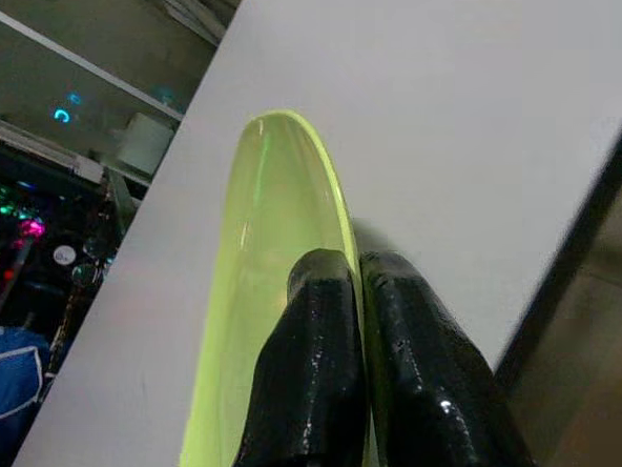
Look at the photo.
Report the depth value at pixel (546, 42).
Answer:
Somewhere near 5.4 in.
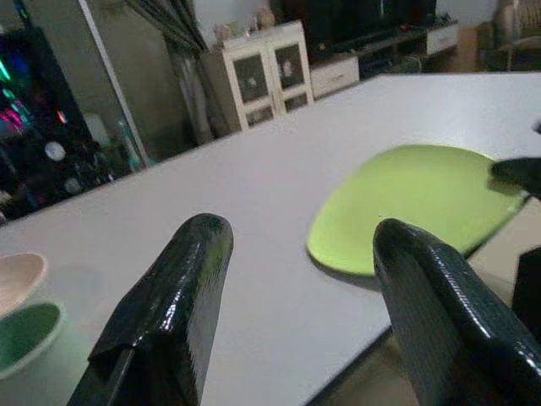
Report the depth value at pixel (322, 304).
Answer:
Somewhere near 13.1 in.
